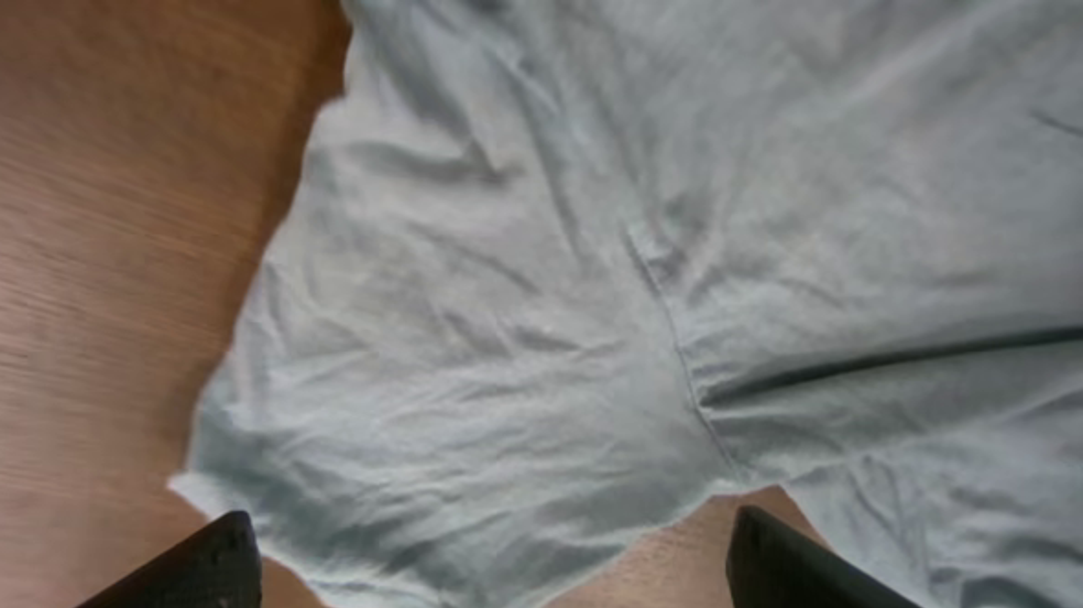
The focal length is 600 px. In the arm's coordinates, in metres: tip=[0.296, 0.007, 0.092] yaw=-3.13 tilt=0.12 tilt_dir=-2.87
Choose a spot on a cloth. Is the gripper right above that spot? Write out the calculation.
Cloth: at (673, 266)
Where the gripper would land: (459, 301)
Error right in the picture: about 0.069 m
Error up in the picture: about 0.011 m
Picture right, in the arm's axes = (cos(yaw), sin(yaw)) = (cos(-3.13), sin(-3.13)) = (-1.000, -0.012)
Picture up, in the arm's axes = (-sin(yaw), cos(yaw)) = (0.012, -1.000)
Move = error right * picture right + error up * picture up = 0.069 * (-1.000, -0.012) + 0.011 * (0.012, -1.000) = (-0.069, -0.012) m
Goal = tip + move = (0.296, 0.007) + (-0.069, -0.012) = (0.227, -0.005) m
Length of the move = sqrt((-0.069)^2 + (-0.012)^2) = 0.070 m
Lined up (within 0.02 m)? 0.070 >= 0.02, so no
